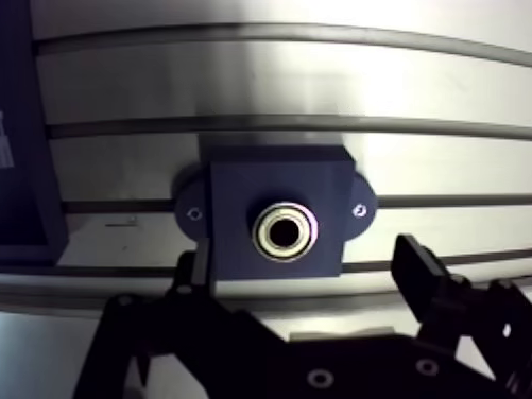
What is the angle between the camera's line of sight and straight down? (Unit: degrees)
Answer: 28°
